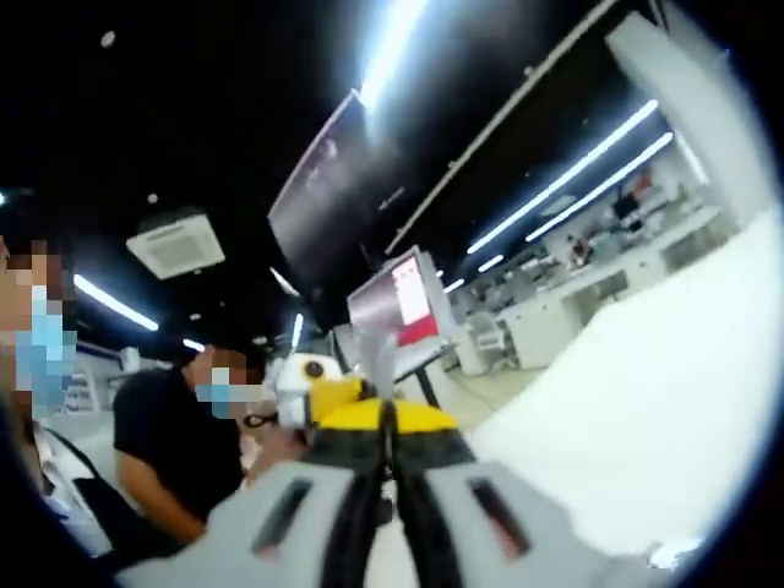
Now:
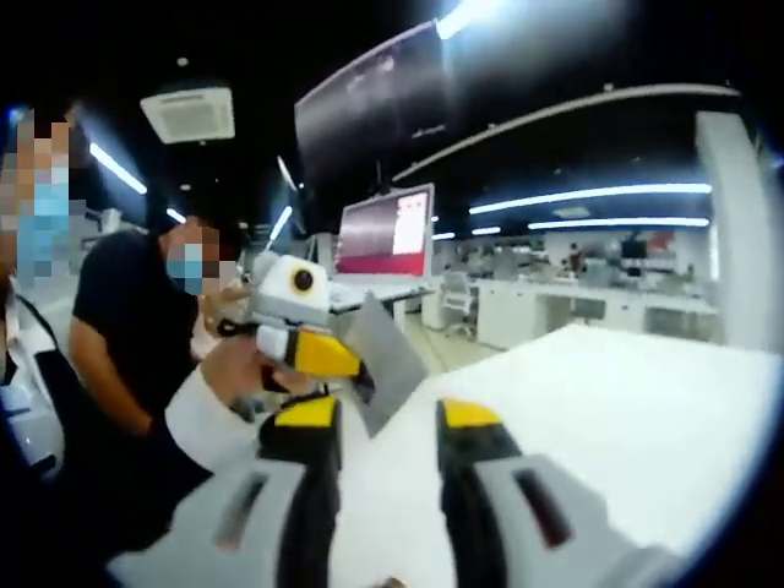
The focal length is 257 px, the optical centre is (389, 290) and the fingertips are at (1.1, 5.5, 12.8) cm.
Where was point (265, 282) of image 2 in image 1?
[280, 379]
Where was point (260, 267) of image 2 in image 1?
[275, 369]
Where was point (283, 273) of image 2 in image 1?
[295, 368]
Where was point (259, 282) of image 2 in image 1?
[275, 381]
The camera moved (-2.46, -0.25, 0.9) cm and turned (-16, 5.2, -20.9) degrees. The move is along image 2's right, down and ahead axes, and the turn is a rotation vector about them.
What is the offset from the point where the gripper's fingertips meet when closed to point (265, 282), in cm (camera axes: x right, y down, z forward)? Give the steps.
Same point in image 1: (280, 379)
Lens distortion: too large to triangulate
Depth by eye ≈ 22.4 cm
Right of the camera ≈ -11.8 cm
Down from the camera ≈ -0.8 cm
From the fingertips = (right, down, depth) - fingertips = (-11.8, -0.8, 22.4) - (1.1, 5.5, 12.8) = (-12.9, -6.3, 9.6) cm
Between the fingers? no
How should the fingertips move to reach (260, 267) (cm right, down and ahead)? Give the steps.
Same point in image 1: (275, 369)
Lens distortion: too large to triangulate
Depth by eye ≈ 24.5 cm
Right of the camera ≈ -13.6 cm
Down from the camera ≈ -2.4 cm
From the fingertips = (right, down, depth) - fingertips = (-13.6, -2.4, 24.5) - (1.1, 5.5, 12.8) = (-14.7, -7.9, 11.7) cm
Between the fingers? no
